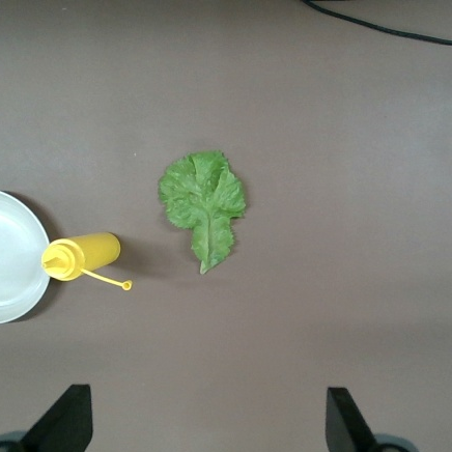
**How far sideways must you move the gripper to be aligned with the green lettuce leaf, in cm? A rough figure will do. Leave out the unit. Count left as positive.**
4

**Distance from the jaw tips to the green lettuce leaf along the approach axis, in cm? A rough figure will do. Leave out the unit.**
41

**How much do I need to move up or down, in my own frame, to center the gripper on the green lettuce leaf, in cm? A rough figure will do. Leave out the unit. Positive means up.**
9

